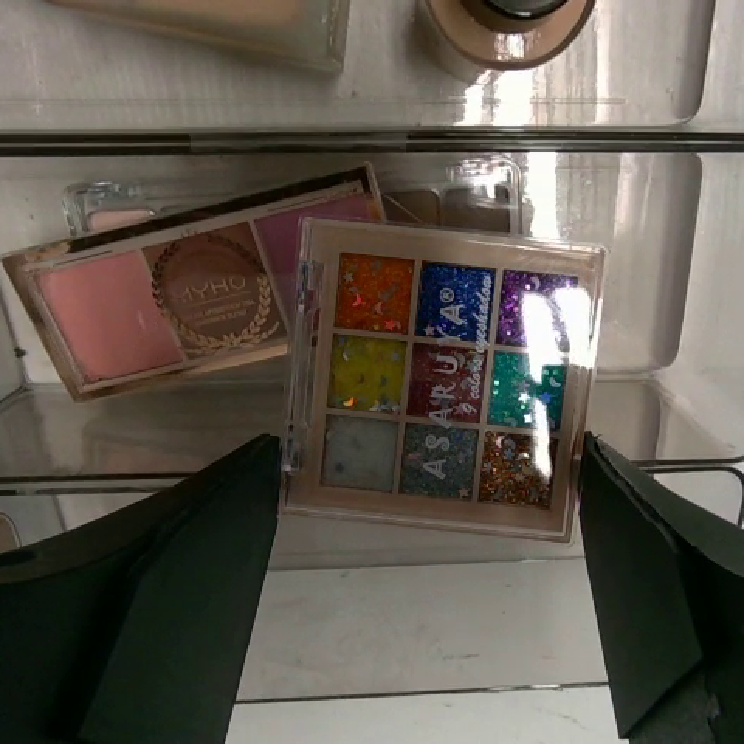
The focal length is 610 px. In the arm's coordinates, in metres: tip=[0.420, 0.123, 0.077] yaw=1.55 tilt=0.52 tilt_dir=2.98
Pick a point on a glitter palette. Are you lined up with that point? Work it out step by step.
Glitter palette: pixel (444, 380)
Going straight down, the gripper lands at: (430, 448)
Offset right in the picture ≈ 0.004 m
Offset up in the picture ≈ 0.020 m
Picture right, in the arm's axes = (cos(yaw), sin(yaw)) = (cos(1.55), sin(1.55)) = (0.021, 1.000)
Picture up, in the arm's axes = (-sin(yaw), cos(yaw)) = (-1.000, 0.021)
Move = offset right × picture right + offset up × picture up = 0.004 × (0.021, 1.000) + 0.020 × (-1.000, 0.021) = (-0.020, 0.004) m
Target = tip + move = (0.420, 0.123) + (-0.020, 0.004) = (0.400, 0.127) m
Distance to move = √((-0.020)² + 0.004²) = 0.02040 m
Lined up (within 0.02 m)? 0.02040 ≥ 0.02, so no
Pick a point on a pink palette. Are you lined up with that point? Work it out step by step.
Pink palette: pixel (146, 303)
Going straight down, the gripper lands at: (430, 448)
Offset right in the picture ≈ -0.079 m
Offset up in the picture ≈ 0.027 m
Picture right, in the arm's axes = (cos(yaw), sin(yaw)) = (cos(1.55), sin(1.55)) = (0.021, 1.000)
Picture up, in the arm's axes = (-sin(yaw), cos(yaw)) = (-1.000, 0.021)
Move = offset right × picture right + offset up × picture up = -0.079 × (0.021, 1.000) + 0.027 × (-1.000, 0.021) = (-0.029, -0.078) m
Target = tip + move = (0.420, 0.123) + (-0.029, -0.078) = (0.391, 0.045) m
Distance to move = √((-0.029)² + (-0.078)²) = 0.083 m
Lined up (within 0.02 m)? 0.083 ≥ 0.02, so no
